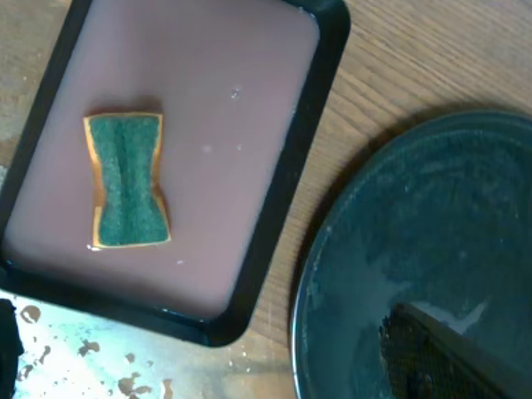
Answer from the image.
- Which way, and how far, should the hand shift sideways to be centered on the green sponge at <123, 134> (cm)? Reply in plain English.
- Centering the tool tip on the green sponge at <123, 134> calls for a sideways translation of 5.3 centimetres to the left.
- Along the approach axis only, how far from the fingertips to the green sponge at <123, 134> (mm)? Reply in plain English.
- Along the tool axis, the green sponge at <123, 134> sits beyond the tool tip by 211 millimetres.
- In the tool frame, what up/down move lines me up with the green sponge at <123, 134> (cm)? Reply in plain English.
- In the tool frame, the vertical correction needed to align with the green sponge at <123, 134> is 4.1 centimetres down.
